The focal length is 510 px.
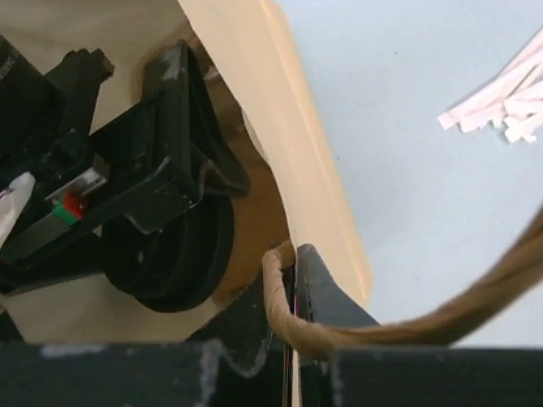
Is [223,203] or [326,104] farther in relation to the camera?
[326,104]

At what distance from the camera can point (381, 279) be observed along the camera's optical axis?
1.407ft

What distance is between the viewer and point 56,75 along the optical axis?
187 millimetres

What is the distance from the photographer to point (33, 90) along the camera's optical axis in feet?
0.546

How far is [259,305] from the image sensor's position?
9.7cm

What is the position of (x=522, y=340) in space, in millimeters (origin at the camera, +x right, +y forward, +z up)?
(230, 456, -126)

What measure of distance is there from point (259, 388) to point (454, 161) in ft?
1.485

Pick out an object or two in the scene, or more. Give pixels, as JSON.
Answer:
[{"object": "bag", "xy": [253, 49]}]

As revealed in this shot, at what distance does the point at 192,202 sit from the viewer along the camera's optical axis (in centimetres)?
16.2

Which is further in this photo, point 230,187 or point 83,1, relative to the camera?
point 83,1

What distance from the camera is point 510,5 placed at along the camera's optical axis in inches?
19.65

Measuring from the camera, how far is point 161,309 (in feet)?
0.842

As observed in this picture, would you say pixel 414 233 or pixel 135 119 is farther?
pixel 414 233

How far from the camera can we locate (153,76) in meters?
0.198

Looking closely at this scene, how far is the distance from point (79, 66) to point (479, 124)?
0.387 meters

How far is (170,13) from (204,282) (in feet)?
0.504

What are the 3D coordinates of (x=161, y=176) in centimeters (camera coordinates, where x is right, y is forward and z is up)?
(-3.2, 15.0, 0.8)

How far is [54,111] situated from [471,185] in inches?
15.35
